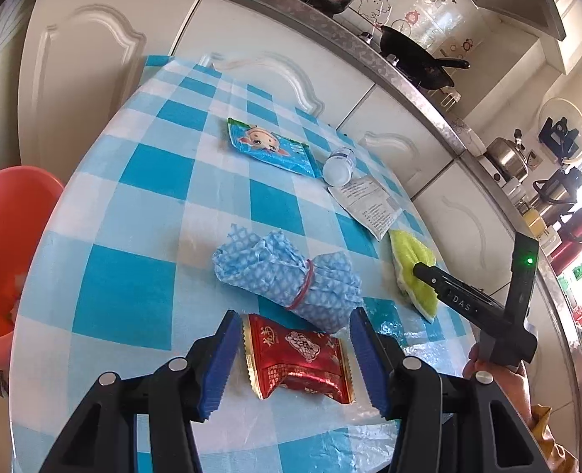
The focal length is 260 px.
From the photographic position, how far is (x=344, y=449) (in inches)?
4.90

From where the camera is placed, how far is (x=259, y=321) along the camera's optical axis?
144 millimetres

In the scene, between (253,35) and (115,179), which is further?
(253,35)

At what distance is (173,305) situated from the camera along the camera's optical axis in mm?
130

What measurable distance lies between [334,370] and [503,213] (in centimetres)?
68.8

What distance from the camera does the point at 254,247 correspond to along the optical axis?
0.492ft

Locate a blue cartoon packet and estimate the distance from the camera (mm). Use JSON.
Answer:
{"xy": [271, 147], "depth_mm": 283}

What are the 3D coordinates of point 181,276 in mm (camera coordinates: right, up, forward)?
(-67, -24, 144)

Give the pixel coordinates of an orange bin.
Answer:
(1, 249)

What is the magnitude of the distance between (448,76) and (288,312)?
2.813 ft

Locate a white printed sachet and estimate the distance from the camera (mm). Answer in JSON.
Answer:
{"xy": [366, 199], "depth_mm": 349}

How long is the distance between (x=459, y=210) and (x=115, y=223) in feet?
2.682

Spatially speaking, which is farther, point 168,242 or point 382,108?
point 382,108

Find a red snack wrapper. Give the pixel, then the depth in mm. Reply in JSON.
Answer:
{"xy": [300, 359], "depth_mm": 136}

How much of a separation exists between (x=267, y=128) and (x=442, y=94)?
0.945m

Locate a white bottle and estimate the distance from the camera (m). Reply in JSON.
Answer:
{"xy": [339, 168], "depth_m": 0.318}

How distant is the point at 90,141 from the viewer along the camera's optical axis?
1.419ft

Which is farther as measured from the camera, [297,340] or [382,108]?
[382,108]

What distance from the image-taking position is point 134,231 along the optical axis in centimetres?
14.1

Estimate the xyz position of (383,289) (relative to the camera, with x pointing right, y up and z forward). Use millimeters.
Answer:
(103, -58, 264)

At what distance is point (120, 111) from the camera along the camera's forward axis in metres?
0.199

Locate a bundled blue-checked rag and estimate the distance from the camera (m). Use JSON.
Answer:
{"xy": [291, 274], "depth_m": 0.149}

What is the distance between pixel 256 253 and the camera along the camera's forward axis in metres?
0.147
